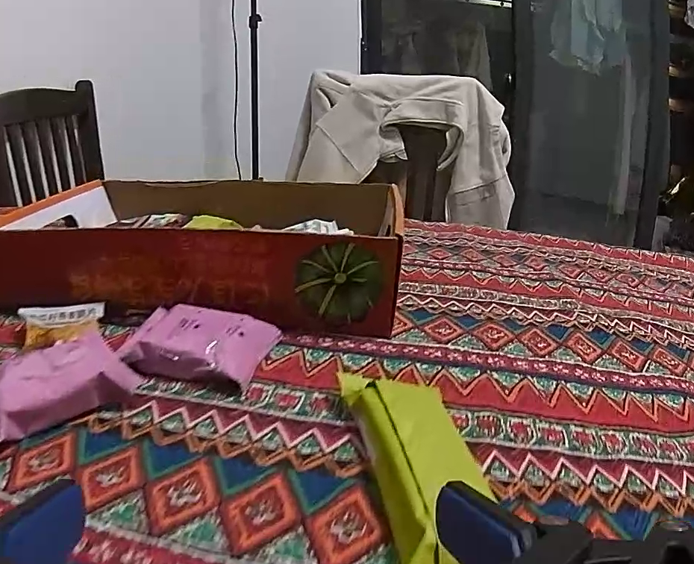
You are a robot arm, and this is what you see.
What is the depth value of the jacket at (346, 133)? The depth is 130.0 centimeters.
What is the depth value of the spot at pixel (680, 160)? The depth is 309.0 centimeters.
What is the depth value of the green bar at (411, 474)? The depth is 20.0 centimeters.
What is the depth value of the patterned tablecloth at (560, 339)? The depth is 37.9 centimeters.
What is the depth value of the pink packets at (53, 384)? The depth is 24.2 centimeters.
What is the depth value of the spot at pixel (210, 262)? The depth is 35.4 centimeters.
